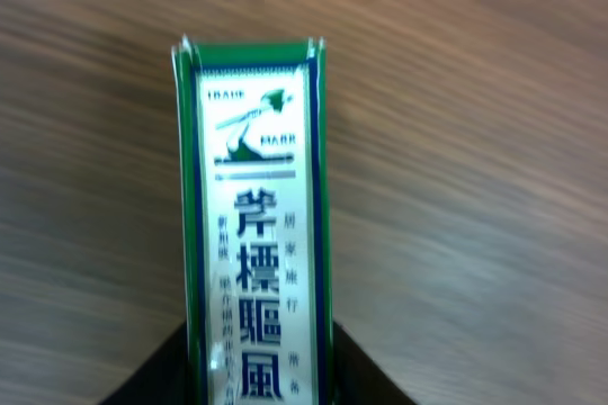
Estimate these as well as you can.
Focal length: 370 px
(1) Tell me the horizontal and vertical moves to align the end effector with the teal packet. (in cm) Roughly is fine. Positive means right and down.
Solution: [0, -6]
